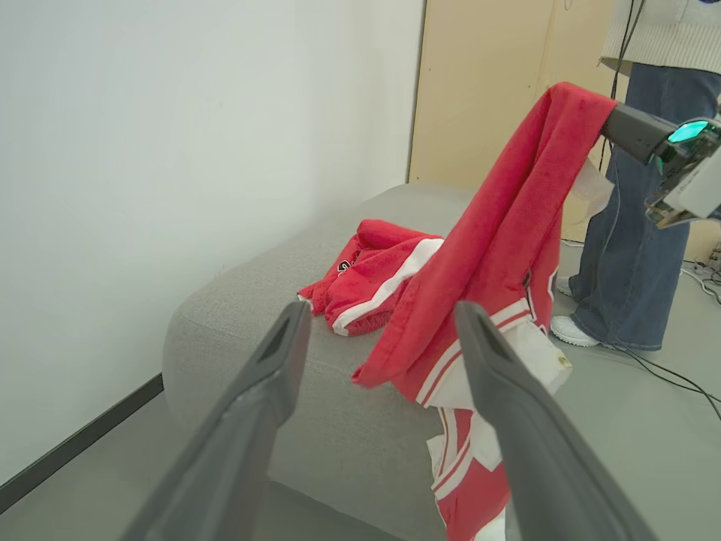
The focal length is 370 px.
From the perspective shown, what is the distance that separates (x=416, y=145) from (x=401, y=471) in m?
1.773

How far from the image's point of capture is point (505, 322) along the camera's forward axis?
278 mm

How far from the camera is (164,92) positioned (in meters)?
0.692

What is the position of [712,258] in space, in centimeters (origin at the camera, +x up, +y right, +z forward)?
(5.3, 167.9, 157.9)

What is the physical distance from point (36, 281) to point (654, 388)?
1.326 meters

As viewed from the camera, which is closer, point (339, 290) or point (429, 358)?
point (429, 358)

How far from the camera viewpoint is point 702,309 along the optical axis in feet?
4.129

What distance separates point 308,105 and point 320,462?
3.201ft

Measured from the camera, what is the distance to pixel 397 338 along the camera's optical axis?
0.336m

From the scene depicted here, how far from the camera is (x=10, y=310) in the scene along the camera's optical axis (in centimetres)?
56.6

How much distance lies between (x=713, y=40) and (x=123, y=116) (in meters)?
1.024

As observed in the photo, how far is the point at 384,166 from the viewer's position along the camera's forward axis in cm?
174.9

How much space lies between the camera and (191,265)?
0.858m

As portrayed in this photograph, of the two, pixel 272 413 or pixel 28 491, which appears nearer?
pixel 272 413

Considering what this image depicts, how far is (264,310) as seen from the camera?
52.5 cm

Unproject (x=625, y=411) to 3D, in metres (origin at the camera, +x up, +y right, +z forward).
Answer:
(-0.334, 0.622, 0.813)

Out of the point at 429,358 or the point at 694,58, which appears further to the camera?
the point at 694,58

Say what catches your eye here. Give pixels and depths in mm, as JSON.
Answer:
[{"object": "grey seat", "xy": [248, 316], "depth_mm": 521}, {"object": "red jersey", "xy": [511, 226], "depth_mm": 266}]
